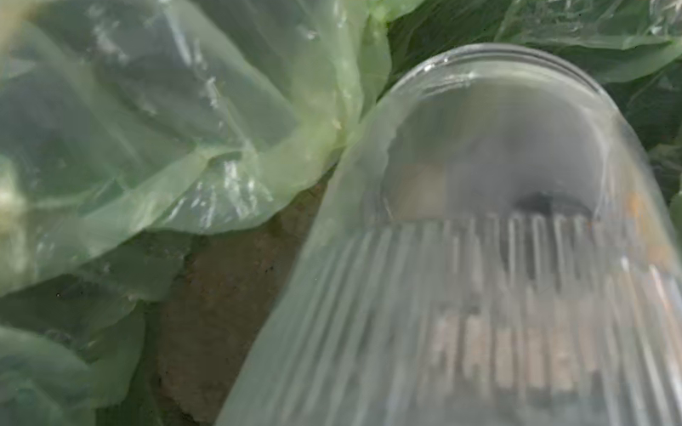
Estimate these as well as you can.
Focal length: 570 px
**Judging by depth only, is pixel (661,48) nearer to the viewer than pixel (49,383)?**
No.

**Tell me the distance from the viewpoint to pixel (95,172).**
Approx. 0.129 meters.

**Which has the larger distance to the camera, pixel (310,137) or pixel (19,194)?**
Pixel (310,137).

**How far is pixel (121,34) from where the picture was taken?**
Approx. 0.127 meters.

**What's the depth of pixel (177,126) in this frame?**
Approx. 0.133 meters.

